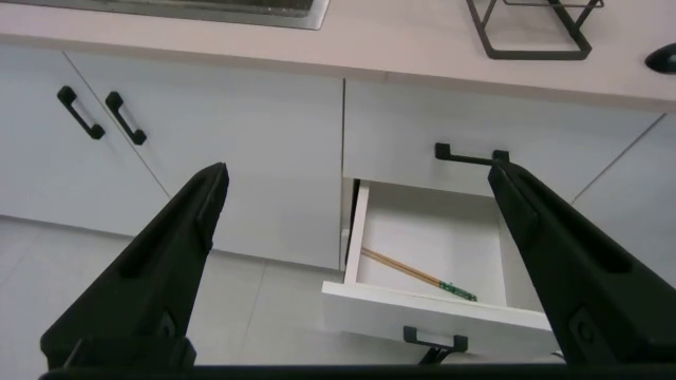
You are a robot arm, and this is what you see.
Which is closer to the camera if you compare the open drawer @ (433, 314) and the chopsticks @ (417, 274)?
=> Should be the open drawer.
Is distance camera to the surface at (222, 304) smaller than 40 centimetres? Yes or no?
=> No.
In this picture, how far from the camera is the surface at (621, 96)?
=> 35.7 centimetres.
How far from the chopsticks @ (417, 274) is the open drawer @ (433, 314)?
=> Around 19.2 centimetres, point to point.
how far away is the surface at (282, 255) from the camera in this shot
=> It's roughly 87.4 centimetres from the lens.
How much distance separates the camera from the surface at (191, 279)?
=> Its depth is about 9.7 centimetres.
